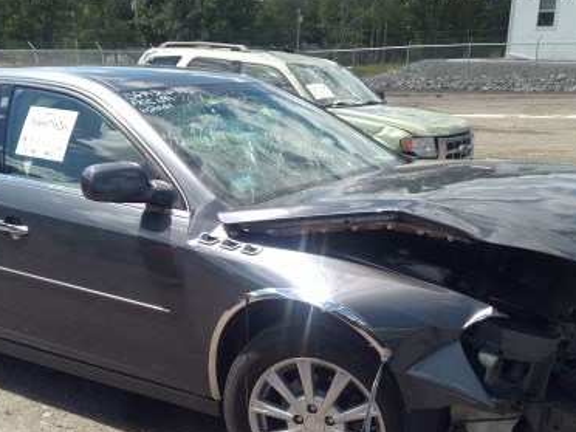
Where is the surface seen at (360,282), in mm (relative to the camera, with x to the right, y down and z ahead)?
(270, 253, 2728)

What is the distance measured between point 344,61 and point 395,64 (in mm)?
3575

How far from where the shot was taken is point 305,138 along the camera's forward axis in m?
3.96

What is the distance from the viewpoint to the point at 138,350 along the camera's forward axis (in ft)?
10.7

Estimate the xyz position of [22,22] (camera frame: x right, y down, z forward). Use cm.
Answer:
(-2237, -1625, 6082)

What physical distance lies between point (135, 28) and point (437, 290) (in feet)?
235

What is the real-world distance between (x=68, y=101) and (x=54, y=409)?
64.4 inches

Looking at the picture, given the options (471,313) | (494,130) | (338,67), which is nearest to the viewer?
(471,313)

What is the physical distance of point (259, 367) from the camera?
9.52ft

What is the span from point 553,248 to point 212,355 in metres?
1.42

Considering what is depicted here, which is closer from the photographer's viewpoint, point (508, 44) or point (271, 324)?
point (271, 324)

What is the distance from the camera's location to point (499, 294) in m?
2.87

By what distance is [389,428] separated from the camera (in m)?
2.66

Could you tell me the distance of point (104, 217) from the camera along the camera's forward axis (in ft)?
10.7

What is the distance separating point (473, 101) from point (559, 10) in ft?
49.9

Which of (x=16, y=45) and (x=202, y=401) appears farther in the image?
(x=16, y=45)

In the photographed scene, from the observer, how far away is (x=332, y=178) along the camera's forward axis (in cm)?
364

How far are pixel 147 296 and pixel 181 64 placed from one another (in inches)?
278

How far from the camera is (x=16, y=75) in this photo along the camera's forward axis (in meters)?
3.83

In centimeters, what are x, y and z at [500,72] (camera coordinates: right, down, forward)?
(950, -640, 3336)

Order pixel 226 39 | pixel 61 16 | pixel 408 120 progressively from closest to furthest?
1. pixel 408 120
2. pixel 226 39
3. pixel 61 16

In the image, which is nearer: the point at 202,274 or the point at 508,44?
the point at 202,274

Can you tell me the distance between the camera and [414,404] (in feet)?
8.50
